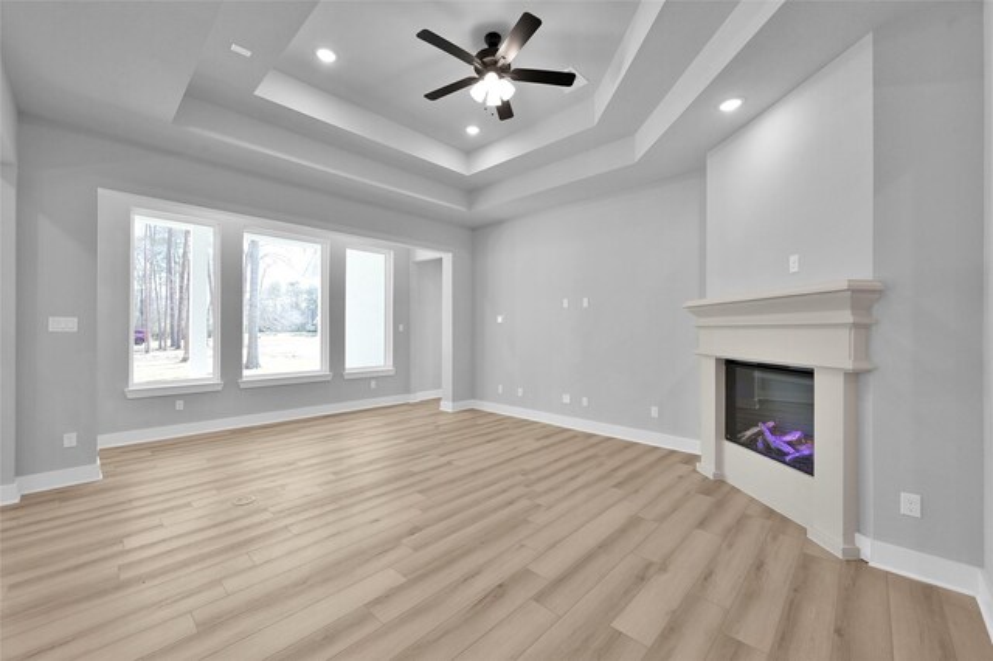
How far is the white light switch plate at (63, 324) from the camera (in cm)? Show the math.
Edge pixels: (47, 324), (78, 324)
Actual size ≈ 25.6 cm
Size in the image = 78 − 47 = 31 px
Focal length ≈ 400 px
Depth = focal length × actual size / size in the image = 400 × 25.6 / 31 = 330.3 cm
